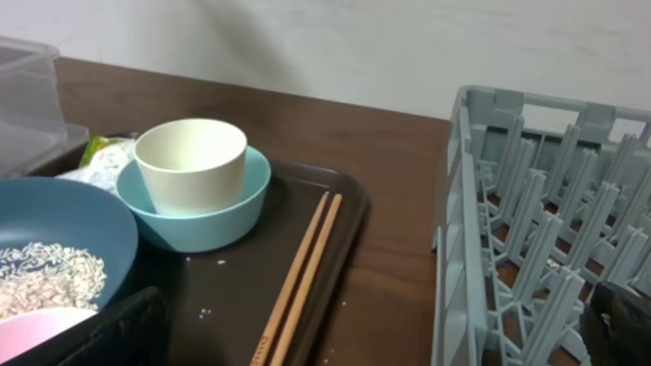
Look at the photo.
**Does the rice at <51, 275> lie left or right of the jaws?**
left

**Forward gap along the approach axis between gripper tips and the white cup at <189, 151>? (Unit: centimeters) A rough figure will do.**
around 23 cm

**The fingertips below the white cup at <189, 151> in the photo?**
yes

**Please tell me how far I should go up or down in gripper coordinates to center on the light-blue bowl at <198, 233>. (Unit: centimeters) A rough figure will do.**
down: 10 cm

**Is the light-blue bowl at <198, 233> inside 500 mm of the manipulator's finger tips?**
yes

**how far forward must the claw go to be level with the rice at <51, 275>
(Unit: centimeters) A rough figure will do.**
around 16 cm

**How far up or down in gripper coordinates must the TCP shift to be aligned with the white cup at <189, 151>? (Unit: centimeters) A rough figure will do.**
down: 5 cm

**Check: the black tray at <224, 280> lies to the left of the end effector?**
yes

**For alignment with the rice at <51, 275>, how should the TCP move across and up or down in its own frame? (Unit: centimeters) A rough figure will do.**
left: 22 cm, then down: 12 cm

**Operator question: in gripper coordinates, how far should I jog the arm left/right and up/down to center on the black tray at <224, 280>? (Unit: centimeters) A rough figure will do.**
left: 11 cm, then down: 13 cm

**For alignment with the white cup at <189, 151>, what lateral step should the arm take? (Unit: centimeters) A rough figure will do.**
left: 14 cm

